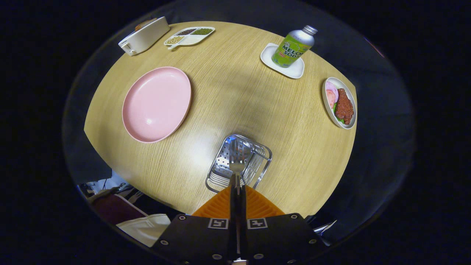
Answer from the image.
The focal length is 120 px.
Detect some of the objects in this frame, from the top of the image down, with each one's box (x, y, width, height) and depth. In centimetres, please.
1. white square plate: [260, 43, 44, 36], 27.0 cm
2. pink plate: [122, 67, 69, 76], 23.6 cm
3. pink onion slice: [326, 82, 13, 21], 26.3 cm
4. metal wire basket: [205, 134, 67, 59], 26.5 cm

